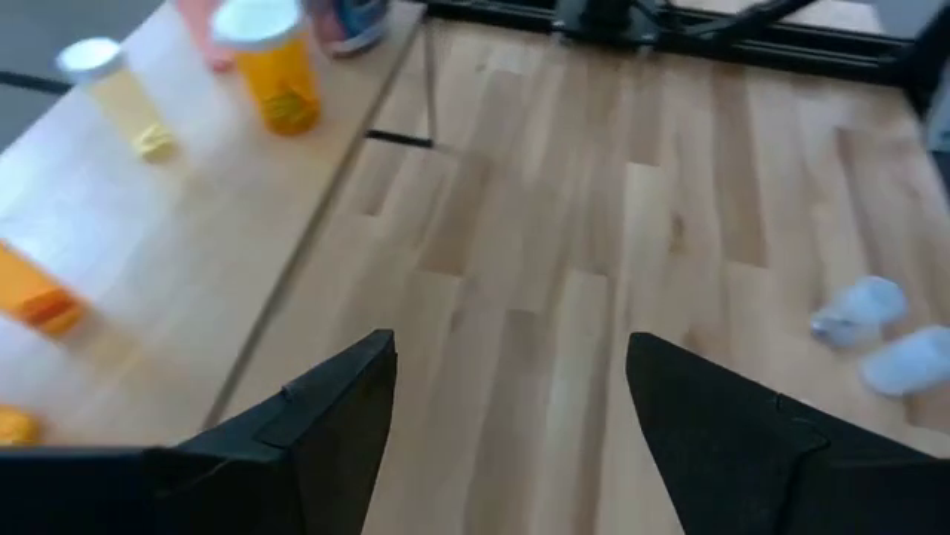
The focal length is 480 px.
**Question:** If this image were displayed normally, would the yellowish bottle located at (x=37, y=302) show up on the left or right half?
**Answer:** left

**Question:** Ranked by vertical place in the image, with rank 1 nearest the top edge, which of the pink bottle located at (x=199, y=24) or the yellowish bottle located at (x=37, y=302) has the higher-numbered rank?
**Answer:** the yellowish bottle

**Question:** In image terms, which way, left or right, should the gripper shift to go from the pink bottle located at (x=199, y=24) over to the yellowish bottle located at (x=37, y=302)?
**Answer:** left

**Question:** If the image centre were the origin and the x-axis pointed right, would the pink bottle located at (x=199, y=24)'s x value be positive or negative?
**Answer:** negative

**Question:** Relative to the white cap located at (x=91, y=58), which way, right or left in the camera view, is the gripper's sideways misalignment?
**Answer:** right

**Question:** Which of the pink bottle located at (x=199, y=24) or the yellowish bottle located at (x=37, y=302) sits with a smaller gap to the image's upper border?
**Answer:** the pink bottle

